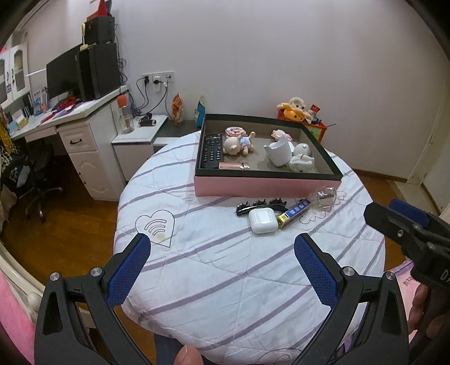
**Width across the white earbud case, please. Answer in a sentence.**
The real-world width of the white earbud case is close to 4.2 cm.

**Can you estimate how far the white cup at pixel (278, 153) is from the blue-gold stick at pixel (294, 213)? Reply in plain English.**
Straight-line distance, the blue-gold stick to the white cup: 13.7 cm.

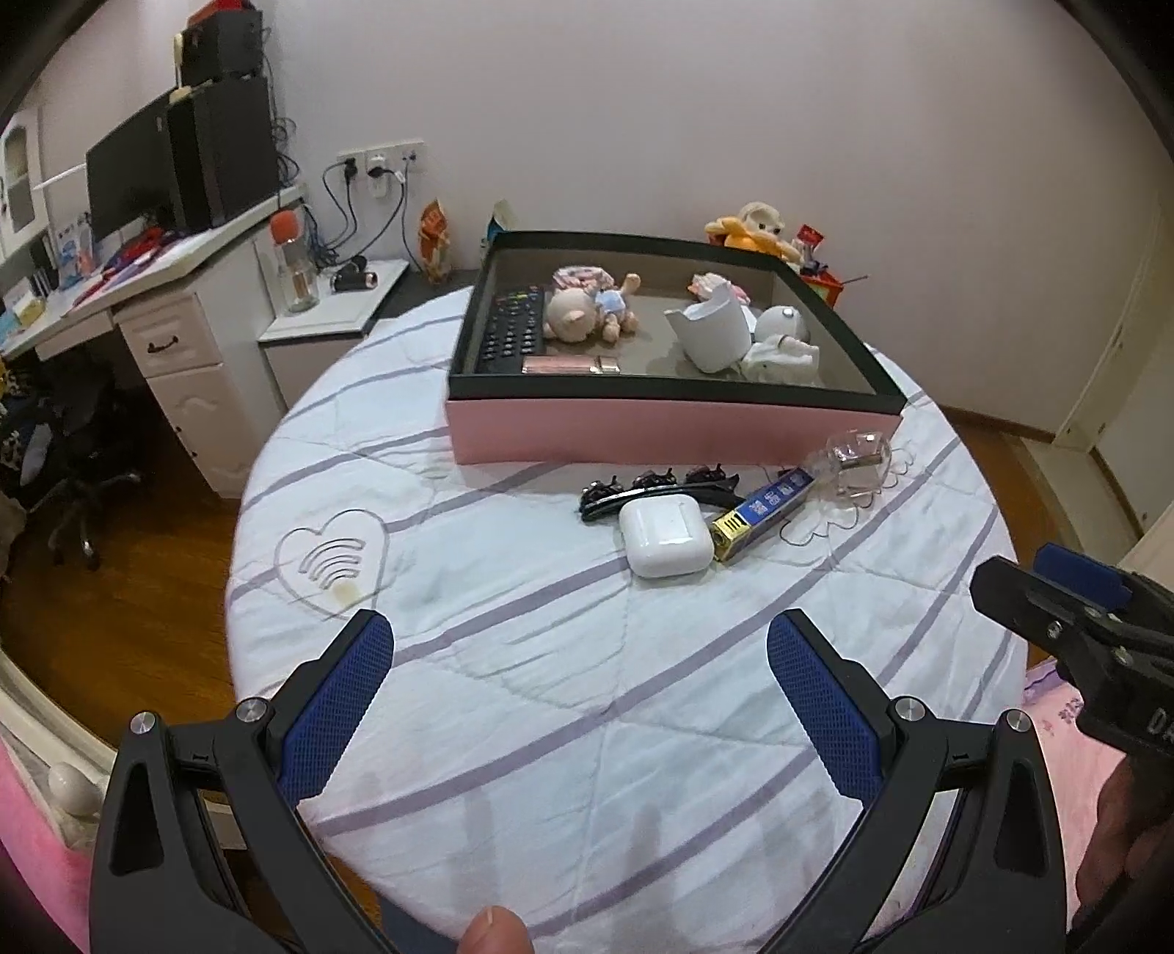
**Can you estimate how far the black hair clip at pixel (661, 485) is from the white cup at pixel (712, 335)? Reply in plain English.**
Straight-line distance, the white cup to the black hair clip: 12.5 cm.

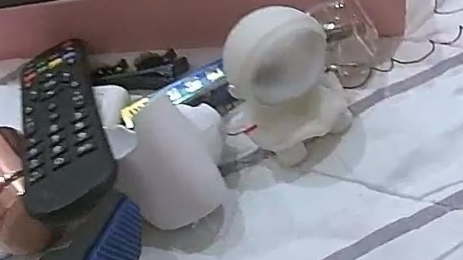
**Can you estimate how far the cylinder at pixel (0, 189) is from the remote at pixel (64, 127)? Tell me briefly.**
Straight-line distance, the remote to the cylinder: 4.4 cm.

